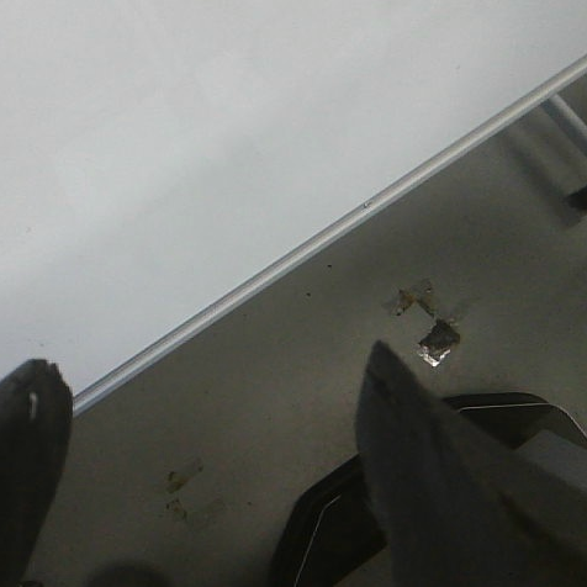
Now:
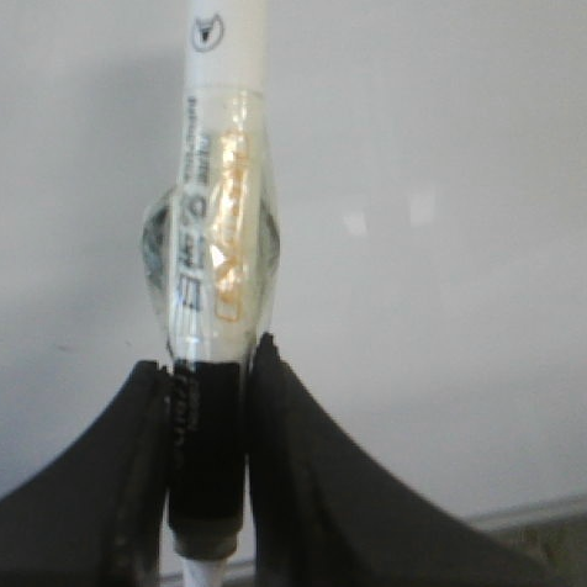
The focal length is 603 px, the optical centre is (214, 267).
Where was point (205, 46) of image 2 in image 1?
out of view
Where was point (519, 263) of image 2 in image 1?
[197, 79]
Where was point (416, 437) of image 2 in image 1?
[203, 243]
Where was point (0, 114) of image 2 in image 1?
out of view
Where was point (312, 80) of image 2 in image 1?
out of view
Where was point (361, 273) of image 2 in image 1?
[83, 124]
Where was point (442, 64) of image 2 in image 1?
out of view
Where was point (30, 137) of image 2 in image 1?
out of view
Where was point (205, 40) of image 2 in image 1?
out of view
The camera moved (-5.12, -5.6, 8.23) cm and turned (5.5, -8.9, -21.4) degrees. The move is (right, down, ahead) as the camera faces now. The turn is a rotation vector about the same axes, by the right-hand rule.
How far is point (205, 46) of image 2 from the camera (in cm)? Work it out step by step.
Same point in image 1: out of view, so can't triangulate
Depth by eye ≈ 10.7 cm
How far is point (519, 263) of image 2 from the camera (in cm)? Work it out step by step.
Same point in image 1: (197, 79)
Lens distortion: small
Corrected for the turn = (197, 79) rotated by (-5.5, 8.9, 21.4) degrees = (347, 161)
Shift in x = 347 - 519 = -172 px
Pixels from centre = 347 - 214 = 133 px
Depth = (focal length × move right - pixels from centre × move ahead) / shift = (603 × (-5.12) - 133 × 8.23) / (-172) = (-3087.36 - 1094.59) / (-172) = -4181.95 / (-172) = 24.3 cm
